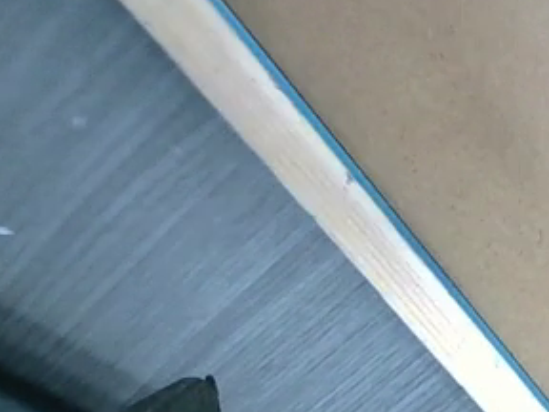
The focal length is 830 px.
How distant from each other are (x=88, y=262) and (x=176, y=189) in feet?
0.10

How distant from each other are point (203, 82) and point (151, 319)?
0.08 m

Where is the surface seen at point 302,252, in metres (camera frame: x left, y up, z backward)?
(-0.008, -0.013, -0.228)

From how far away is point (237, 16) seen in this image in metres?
0.20

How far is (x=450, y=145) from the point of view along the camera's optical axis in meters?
0.21

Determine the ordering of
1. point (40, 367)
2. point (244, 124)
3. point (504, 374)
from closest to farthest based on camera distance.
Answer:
point (244, 124) → point (504, 374) → point (40, 367)

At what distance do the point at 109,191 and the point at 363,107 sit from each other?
6.8 cm

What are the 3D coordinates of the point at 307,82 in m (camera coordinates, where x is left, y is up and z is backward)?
(-0.009, 0.028, -0.199)

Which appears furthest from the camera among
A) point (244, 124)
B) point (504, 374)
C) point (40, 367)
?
point (40, 367)

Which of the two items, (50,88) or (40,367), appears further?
(40,367)

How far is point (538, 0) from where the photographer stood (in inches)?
7.62

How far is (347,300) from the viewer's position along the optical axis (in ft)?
0.77

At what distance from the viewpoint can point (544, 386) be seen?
0.758 feet

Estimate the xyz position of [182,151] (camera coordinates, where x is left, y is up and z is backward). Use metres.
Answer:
(0.021, 0.013, -0.218)

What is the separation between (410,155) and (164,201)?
0.06m

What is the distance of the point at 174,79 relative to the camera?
0.21 m

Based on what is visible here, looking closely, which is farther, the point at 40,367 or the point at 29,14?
the point at 40,367

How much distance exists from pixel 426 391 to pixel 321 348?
0.04 metres

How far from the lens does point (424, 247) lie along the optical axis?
21.6 cm

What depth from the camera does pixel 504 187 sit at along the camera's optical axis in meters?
0.21

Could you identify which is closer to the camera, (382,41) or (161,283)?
(382,41)

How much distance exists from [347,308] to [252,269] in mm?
29

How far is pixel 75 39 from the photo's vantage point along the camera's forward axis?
208 mm
